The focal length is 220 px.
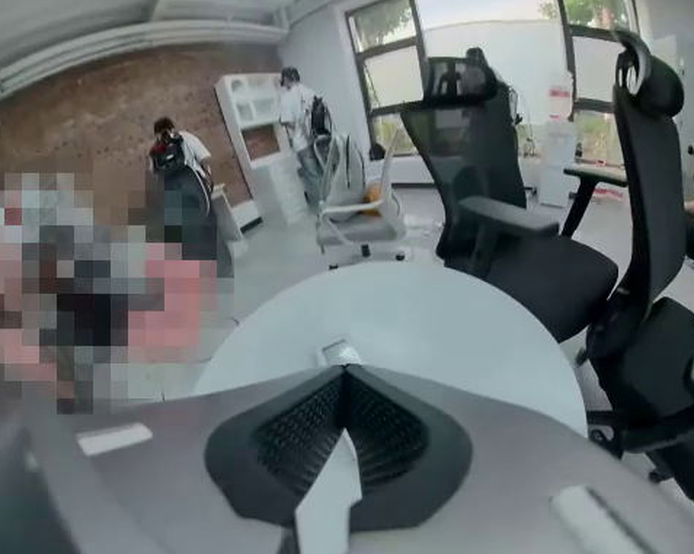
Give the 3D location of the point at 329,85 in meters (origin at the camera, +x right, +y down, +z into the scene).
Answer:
(-0.264, -2.783, 2.511)

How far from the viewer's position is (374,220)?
110.6cm

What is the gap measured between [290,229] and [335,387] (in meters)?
2.719

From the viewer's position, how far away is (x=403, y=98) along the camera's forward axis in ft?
7.892

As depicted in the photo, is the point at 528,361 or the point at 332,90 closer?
the point at 528,361

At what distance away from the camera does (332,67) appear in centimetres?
231.7

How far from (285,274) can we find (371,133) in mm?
2529

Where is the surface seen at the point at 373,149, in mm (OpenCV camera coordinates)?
(395, -1928, 2972)

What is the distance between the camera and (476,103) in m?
0.617

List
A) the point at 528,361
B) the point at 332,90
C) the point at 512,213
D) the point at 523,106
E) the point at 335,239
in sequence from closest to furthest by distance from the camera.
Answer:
the point at 528,361 < the point at 512,213 < the point at 335,239 < the point at 523,106 < the point at 332,90

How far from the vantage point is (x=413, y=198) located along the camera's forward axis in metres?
2.695

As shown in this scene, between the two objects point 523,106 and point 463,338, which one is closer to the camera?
point 463,338

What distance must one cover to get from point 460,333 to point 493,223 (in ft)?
0.844

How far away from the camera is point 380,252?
1.685m

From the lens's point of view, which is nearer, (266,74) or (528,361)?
(528,361)

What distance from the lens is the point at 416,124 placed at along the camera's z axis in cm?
63.1

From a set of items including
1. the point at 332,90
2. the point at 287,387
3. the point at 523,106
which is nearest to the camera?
the point at 287,387

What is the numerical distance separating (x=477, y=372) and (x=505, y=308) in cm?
11.0

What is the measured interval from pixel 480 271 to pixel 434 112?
0.577 meters

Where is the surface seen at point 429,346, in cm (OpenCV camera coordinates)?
(10.3, 8.9, 26.1)

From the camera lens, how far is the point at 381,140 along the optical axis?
2955 mm

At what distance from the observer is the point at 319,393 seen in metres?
0.088

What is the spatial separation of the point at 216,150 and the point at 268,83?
1.208m
